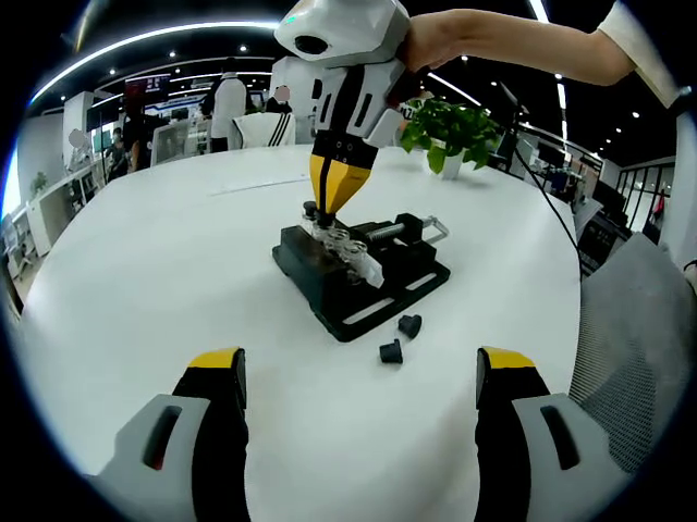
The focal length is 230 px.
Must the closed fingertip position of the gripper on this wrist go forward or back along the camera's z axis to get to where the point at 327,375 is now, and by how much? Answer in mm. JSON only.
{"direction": "forward", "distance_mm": 22}

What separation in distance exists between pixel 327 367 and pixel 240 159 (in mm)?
787

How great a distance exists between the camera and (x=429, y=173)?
2.516ft

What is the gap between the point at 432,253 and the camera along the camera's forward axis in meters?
0.248

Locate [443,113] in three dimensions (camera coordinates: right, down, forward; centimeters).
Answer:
(28.3, -45.6, 61.0)

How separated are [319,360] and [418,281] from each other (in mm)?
133

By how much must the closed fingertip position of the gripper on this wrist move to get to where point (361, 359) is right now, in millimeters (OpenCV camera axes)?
(0, 16, 37)

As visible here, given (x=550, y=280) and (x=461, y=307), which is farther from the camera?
(x=550, y=280)

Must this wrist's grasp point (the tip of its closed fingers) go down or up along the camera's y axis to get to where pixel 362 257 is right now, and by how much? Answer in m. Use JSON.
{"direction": "up", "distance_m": 0.056}

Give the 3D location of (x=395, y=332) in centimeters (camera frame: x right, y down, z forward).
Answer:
(3.2, 6.3, 17.7)

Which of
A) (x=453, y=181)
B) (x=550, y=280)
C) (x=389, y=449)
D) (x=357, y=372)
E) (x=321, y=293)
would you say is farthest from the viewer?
(x=453, y=181)

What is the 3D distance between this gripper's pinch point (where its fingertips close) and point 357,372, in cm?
3.4

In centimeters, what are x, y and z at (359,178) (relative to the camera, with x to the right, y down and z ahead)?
(0.3, -5.9, 17.4)

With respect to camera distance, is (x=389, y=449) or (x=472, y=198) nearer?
(x=389, y=449)

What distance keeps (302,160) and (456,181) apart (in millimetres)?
545

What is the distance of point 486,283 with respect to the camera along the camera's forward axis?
24.8 centimetres

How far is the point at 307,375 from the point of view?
0.135m

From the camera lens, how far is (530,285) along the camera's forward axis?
25.4cm

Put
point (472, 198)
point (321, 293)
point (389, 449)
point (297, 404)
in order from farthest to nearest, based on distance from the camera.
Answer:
point (472, 198) > point (321, 293) > point (297, 404) > point (389, 449)

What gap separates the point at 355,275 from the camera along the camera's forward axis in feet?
0.591

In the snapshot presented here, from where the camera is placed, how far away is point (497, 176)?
3.624ft

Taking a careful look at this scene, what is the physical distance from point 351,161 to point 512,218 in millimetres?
537

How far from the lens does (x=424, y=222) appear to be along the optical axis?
277 mm

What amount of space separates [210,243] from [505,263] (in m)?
0.413

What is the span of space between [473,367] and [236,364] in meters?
0.163

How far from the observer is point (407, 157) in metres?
1.073

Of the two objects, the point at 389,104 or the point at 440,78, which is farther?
the point at 440,78
